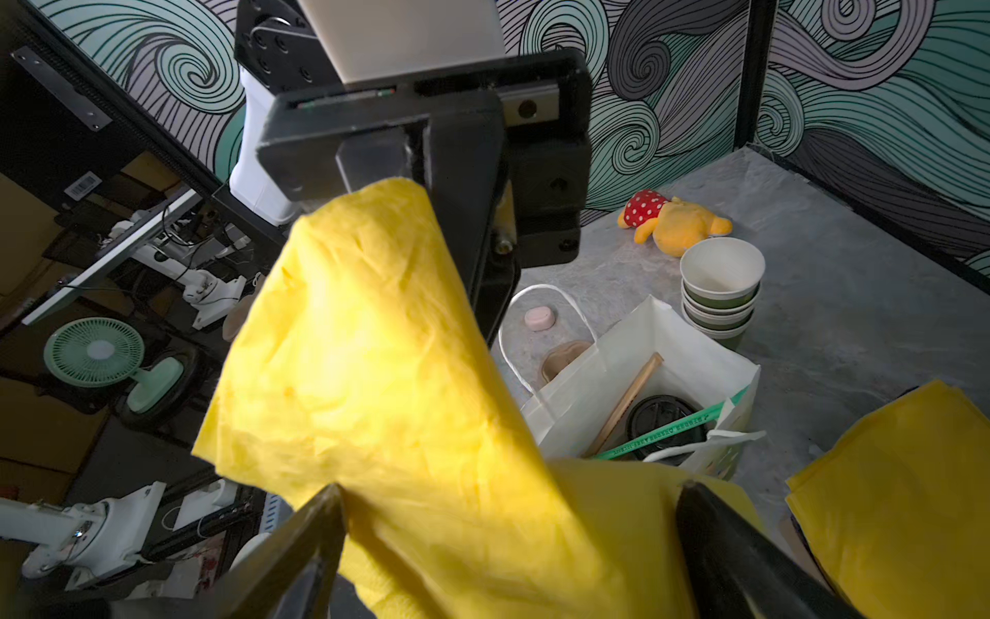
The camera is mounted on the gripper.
What is the fingertip distance to the yellow paper sheet at <375, 375>? I need it in inches. Answer in a sentence.
Answer: The distance separating the yellow paper sheet at <375, 375> from the fingertips is 2.0 inches.
What is the fingertip distance to the white paper bag at <669, 344>? I need it in inches. Answer in a sentence.
Answer: The distance separating the white paper bag at <669, 344> from the fingertips is 12.8 inches.
